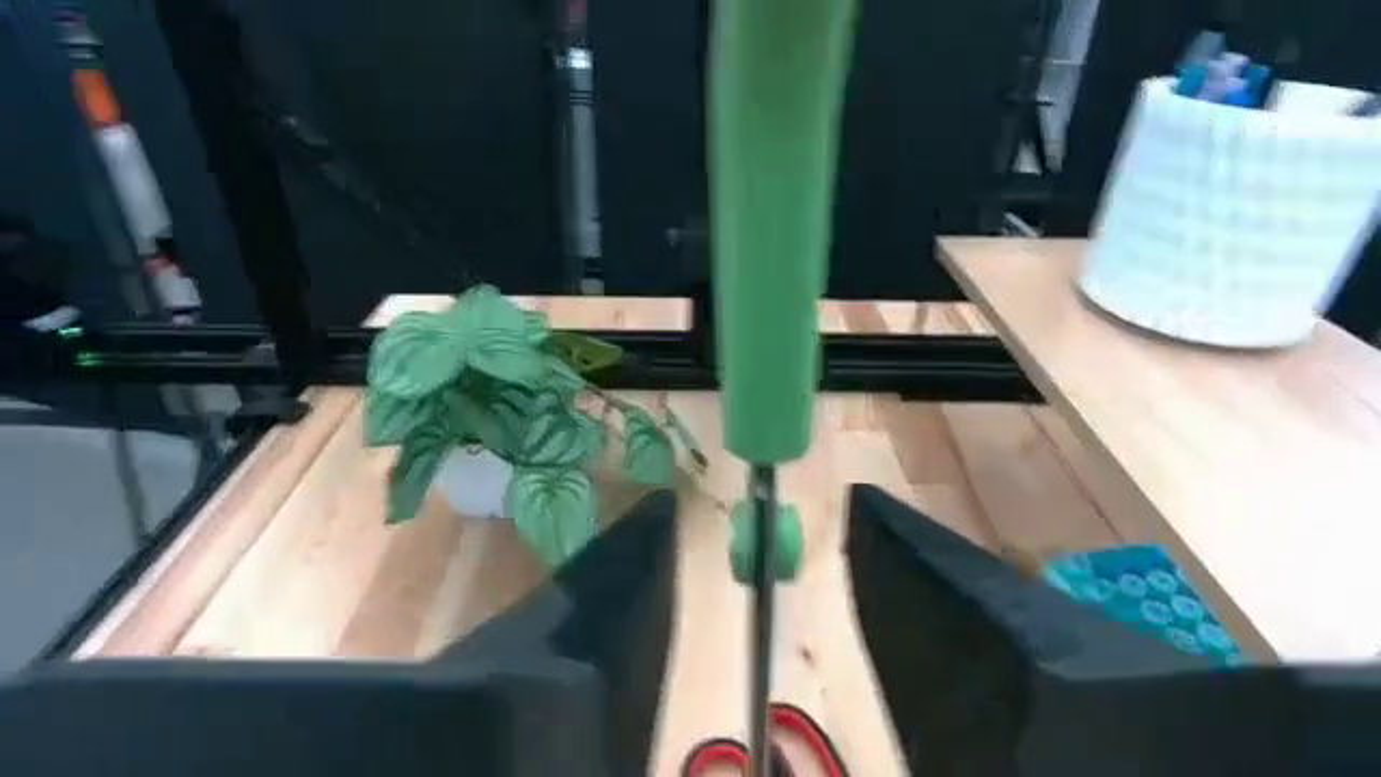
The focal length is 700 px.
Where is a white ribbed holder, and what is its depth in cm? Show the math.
Pixel: (1243, 186)
Opposite edges: (1201, 342), (1266, 112)
Span in the image = √((1266 - 1201)² + (342 - 112)²) = 239 px
Physical span ≈ 12.1 cm
Depth = focal length × physical span / span in the image = 700 × 12.1 / 239 = 35.4 cm
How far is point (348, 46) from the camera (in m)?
1.248
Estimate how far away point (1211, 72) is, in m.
0.365
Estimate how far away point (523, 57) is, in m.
1.261
